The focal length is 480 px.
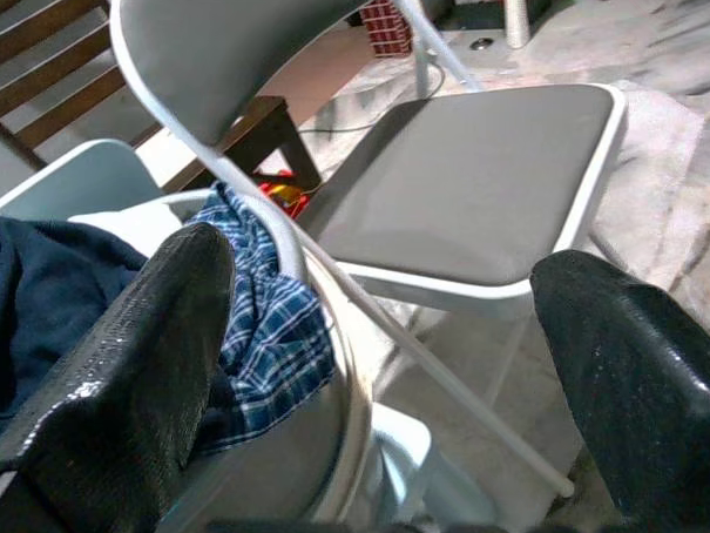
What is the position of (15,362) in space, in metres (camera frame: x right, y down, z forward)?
(-0.149, 0.042, 0.206)

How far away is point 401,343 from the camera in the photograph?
0.557 m

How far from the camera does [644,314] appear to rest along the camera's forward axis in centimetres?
7.0

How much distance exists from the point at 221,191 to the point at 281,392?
7.58 inches

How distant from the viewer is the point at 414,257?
51.3 cm

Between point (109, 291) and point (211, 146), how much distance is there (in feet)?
0.905

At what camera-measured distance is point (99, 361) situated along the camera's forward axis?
0.060 m

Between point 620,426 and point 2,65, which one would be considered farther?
point 2,65

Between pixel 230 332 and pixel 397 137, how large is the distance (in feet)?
1.703

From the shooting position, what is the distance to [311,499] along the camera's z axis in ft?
1.040

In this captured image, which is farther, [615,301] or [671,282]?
[671,282]

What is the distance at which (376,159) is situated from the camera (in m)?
0.687

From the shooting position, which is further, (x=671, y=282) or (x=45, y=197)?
(x=671, y=282)

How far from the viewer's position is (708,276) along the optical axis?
831 mm

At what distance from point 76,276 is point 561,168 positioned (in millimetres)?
488

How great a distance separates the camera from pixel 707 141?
1.023 metres

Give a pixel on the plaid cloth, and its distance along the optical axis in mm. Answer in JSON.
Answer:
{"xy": [265, 321], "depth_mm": 250}

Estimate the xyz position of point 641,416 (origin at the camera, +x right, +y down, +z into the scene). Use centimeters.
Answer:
(4.1, 2.1, 6.8)
